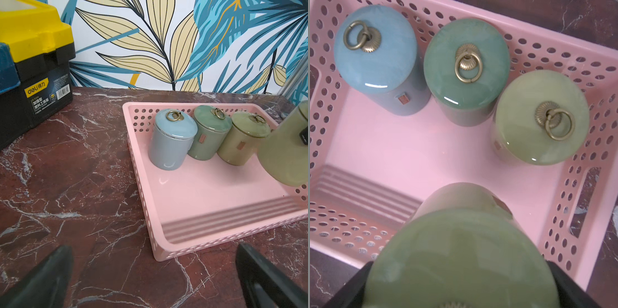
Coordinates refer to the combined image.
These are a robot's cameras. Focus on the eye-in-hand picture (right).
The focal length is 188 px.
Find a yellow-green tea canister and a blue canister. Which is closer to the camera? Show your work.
Yellow-green tea canister: pixel (456, 259), depth ≈ 6.8 cm
Blue canister: pixel (374, 55), depth ≈ 16.9 cm
Depths: 6.8 < 16.9
Closer to the camera: yellow-green tea canister
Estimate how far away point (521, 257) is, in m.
0.069
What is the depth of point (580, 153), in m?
0.217
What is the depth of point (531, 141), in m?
0.160
